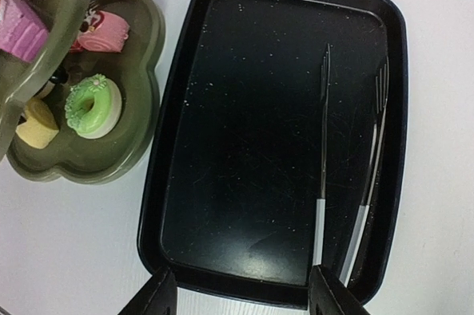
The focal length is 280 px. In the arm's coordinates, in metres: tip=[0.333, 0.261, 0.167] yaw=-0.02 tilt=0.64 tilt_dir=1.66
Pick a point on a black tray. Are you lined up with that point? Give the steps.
Black tray: pixel (233, 181)
Where the gripper would land, going straight down: (258, 225)
Gap right in the image ~ -0.024 m
Gap up in the image ~ 0.044 m
Image right, in the arm's axes = (cos(yaw), sin(yaw)) = (cos(-0.02), sin(-0.02)) = (1.000, -0.020)
Image up, in the arm's axes = (-sin(yaw), cos(yaw)) = (0.020, 1.000)
Move = gap right * image right + gap up * image up = -0.024 * (1.000, -0.020) + 0.044 * (0.020, 1.000) = (-0.023, 0.044) m
New position = tip + move = (0.333, 0.261) + (-0.023, 0.044) = (0.310, 0.305) m
Distance to move = sqrt((-0.023)**2 + 0.044**2) = 0.050 m
Lined up (within 0.02 m)? 0.050 >= 0.02, so no
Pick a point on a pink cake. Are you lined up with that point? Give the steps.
Pink cake: pixel (20, 31)
Where the gripper would land, going straight down: (258, 225)
Gap right in the image ~ -0.146 m
Gap up in the image ~ 0.132 m
Image right, in the arm's axes = (cos(yaw), sin(yaw)) = (cos(-0.02), sin(-0.02)) = (1.000, -0.020)
Image up, in the arm's axes = (-sin(yaw), cos(yaw)) = (0.020, 1.000)
Move = gap right * image right + gap up * image up = -0.146 * (1.000, -0.020) + 0.132 * (0.020, 1.000) = (-0.143, 0.135) m
New position = tip + move = (0.333, 0.261) + (-0.143, 0.135) = (0.190, 0.396) m
Distance to move = sqrt((-0.143)**2 + 0.135**2) = 0.197 m
Lined up (within 0.02 m)? 0.197 >= 0.02, so no
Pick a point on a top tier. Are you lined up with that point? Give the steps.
Top tier: pixel (61, 3)
Where the gripper would land, going straight down: (258, 225)
Gap right in the image ~ -0.132 m
Gap up in the image ~ 0.163 m
Image right, in the arm's axes = (cos(yaw), sin(yaw)) = (cos(-0.02), sin(-0.02)) = (1.000, -0.020)
Image up, in the arm's axes = (-sin(yaw), cos(yaw)) = (0.020, 1.000)
Move = gap right * image right + gap up * image up = -0.132 * (1.000, -0.020) + 0.163 * (0.020, 1.000) = (-0.129, 0.166) m
New position = tip + move = (0.333, 0.261) + (-0.129, 0.166) = (0.204, 0.427) m
Distance to move = sqrt((-0.129)**2 + 0.166**2) = 0.210 m
Lined up (within 0.02 m)? 0.210 >= 0.02, so no
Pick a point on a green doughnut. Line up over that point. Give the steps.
Green doughnut: pixel (93, 103)
Where the gripper would land, going straight down: (258, 225)
Gap right in the image ~ -0.175 m
Gap up in the image ~ 0.127 m
Image right, in the arm's axes = (cos(yaw), sin(yaw)) = (cos(-0.02), sin(-0.02)) = (1.000, -0.020)
Image up, in the arm's axes = (-sin(yaw), cos(yaw)) = (0.020, 1.000)
Move = gap right * image right + gap up * image up = -0.175 * (1.000, -0.020) + 0.127 * (0.020, 1.000) = (-0.172, 0.131) m
New position = tip + move = (0.333, 0.261) + (-0.172, 0.131) = (0.161, 0.392) m
Distance to move = sqrt((-0.172)**2 + 0.131**2) = 0.216 m
Lined up before moving (within 0.02 m)? 0.216 >= 0.02, so no
